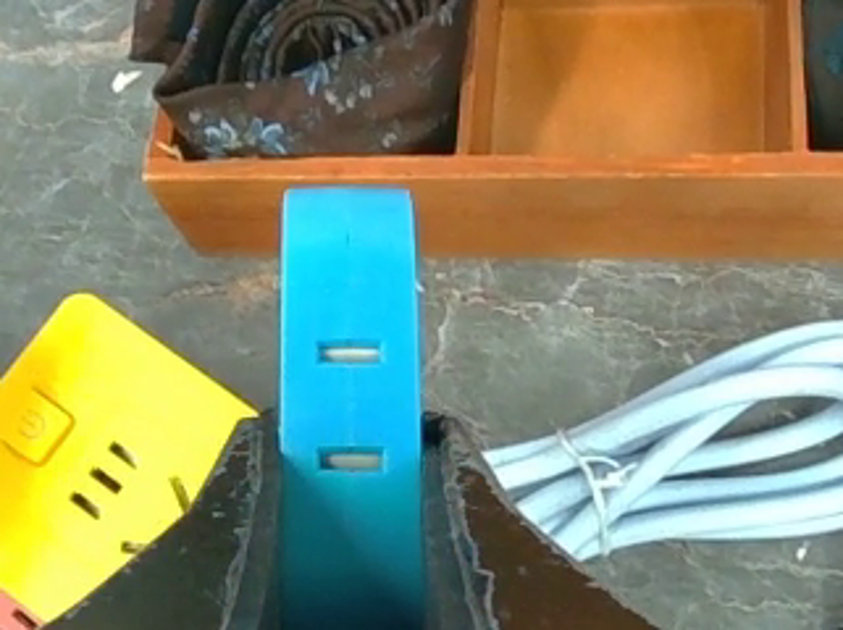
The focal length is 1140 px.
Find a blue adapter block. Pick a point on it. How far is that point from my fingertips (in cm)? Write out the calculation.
Where the fingertips would meet: pixel (360, 441), depth ≈ 15.0 cm
Blue adapter block: pixel (350, 363), depth ≈ 13.2 cm
Forward = object depth - fingertip depth = 13.2 - 15.0 = -1.8 cm
Right of the fingertips ≈ -0.1 cm
Down from the fingertips ≈ -1.1 cm
Straight-line distance = √(forward² + right² + down²) = √((-1.8)² + (-0.1)² + (-1.1)²) = 2.1 cm
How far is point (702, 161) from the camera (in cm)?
28.0
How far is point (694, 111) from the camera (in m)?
0.337
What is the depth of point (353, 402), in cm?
13.0
